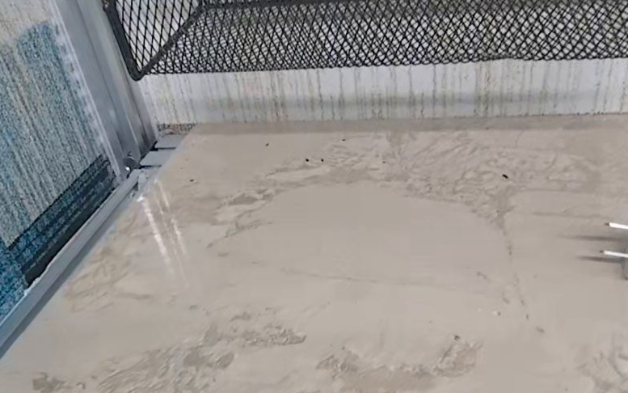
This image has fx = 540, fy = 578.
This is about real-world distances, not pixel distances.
Q1. Judging from the image, how far is pixel (490, 298) from pixel (111, 306)?
A1. It's about 0.237 meters.

Q2. Judging from the image, how far is pixel (557, 76) from pixel (519, 379)?
A2. It's about 0.293 meters.

Q3. Judging from the image, how far is pixel (558, 106) from pixel (570, 86)?
A3. It's about 0.018 meters.

Q4. Report the depth value at pixel (272, 344).
A4. I'd estimate 0.293 meters.

